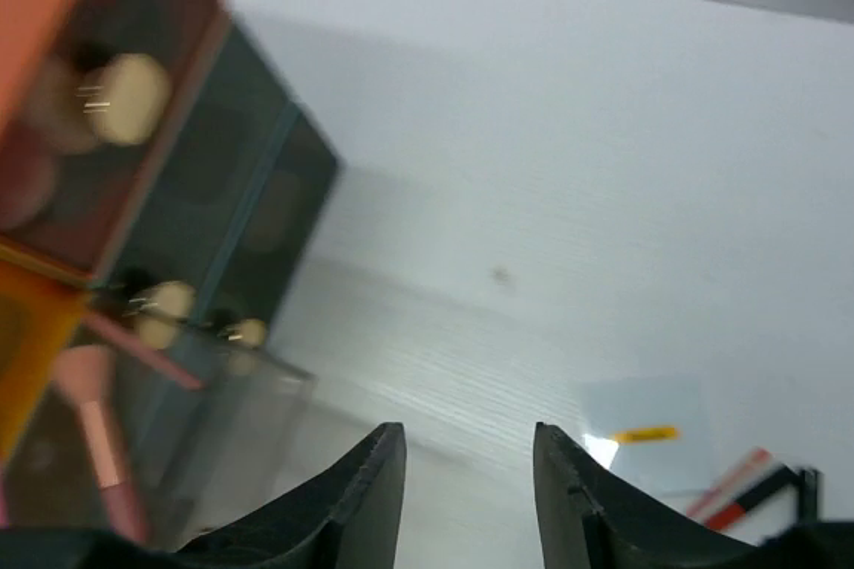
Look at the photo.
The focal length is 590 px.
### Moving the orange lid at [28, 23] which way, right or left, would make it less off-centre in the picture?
Right

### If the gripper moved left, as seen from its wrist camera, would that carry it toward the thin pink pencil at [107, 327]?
Yes

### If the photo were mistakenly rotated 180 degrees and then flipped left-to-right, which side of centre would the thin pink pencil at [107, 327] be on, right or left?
Left

